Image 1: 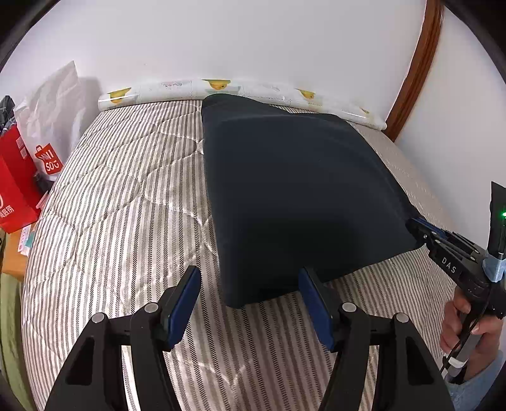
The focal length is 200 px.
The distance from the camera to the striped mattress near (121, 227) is seven inches.
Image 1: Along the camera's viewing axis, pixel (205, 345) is five inches out.
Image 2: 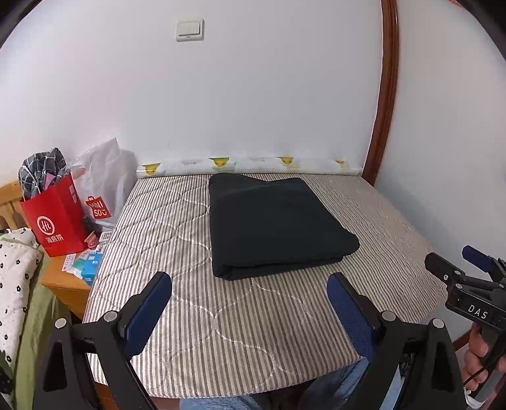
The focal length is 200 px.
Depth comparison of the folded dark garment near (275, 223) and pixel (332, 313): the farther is the folded dark garment near (275, 223).
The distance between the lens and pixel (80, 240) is twenty inches.
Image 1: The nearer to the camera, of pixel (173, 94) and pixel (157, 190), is pixel (157, 190).
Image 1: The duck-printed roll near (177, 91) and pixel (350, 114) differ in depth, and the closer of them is the duck-printed roll near (177, 91).
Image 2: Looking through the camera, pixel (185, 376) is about seven inches away.
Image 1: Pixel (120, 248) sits six inches from the camera.
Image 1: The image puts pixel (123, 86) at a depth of thirteen inches.
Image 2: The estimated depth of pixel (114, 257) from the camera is fourteen inches.
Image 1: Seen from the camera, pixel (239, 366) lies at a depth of five inches.
